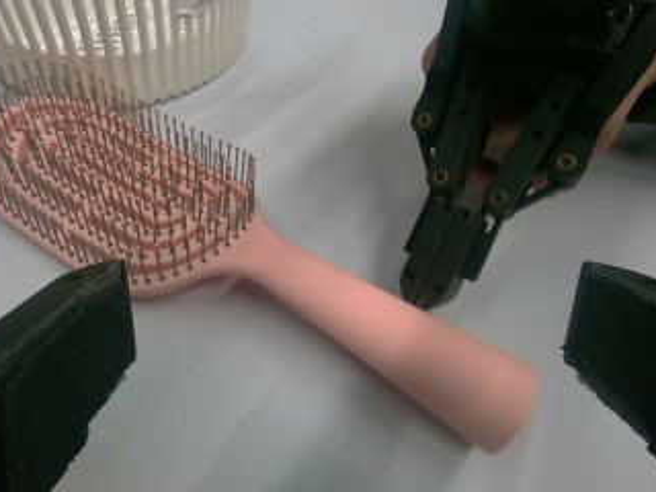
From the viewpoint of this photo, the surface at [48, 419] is 2.4 inches away.
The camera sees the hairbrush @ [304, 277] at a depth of 6.0 inches.
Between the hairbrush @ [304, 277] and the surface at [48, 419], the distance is 3.9 inches.
